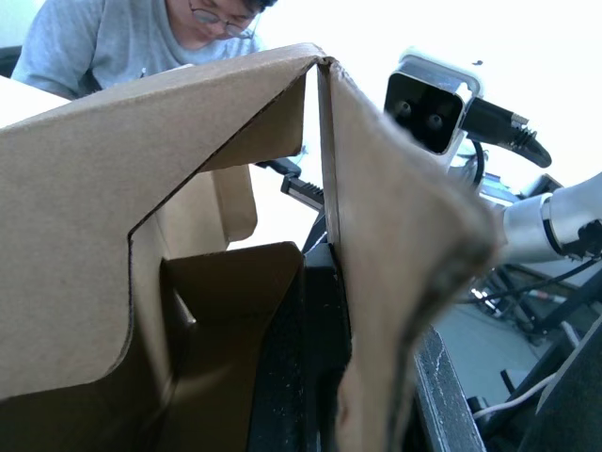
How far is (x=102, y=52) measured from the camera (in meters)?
0.70

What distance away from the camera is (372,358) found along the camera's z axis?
2.40 inches

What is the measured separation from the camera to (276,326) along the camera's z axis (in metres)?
0.07

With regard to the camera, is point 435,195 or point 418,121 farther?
point 418,121

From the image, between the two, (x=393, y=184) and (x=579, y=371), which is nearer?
(x=393, y=184)

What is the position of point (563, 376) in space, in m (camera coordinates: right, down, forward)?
(0.239, 0.137, 0.332)

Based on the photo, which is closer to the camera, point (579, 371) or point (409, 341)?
point (409, 341)

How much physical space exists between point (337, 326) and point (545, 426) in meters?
0.38

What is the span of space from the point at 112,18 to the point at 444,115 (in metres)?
0.77

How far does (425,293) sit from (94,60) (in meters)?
0.84

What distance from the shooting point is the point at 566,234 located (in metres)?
0.30

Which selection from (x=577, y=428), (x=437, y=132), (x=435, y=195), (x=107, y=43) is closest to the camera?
(x=435, y=195)

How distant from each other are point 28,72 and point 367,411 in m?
0.94

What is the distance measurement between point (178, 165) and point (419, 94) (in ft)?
0.49

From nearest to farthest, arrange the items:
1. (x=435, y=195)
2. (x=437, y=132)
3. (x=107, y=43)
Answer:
(x=435, y=195), (x=437, y=132), (x=107, y=43)

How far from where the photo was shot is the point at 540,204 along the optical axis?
0.33 metres

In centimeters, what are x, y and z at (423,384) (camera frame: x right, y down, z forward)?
(1.9, 2.5, 5.7)

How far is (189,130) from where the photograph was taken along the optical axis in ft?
0.17

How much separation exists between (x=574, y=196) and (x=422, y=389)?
12.79 inches

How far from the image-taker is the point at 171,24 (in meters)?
0.73

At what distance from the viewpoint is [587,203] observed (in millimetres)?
290

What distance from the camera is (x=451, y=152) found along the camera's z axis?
18.6 centimetres

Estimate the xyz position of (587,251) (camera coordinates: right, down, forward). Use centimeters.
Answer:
(23.1, 2.1, 29.5)
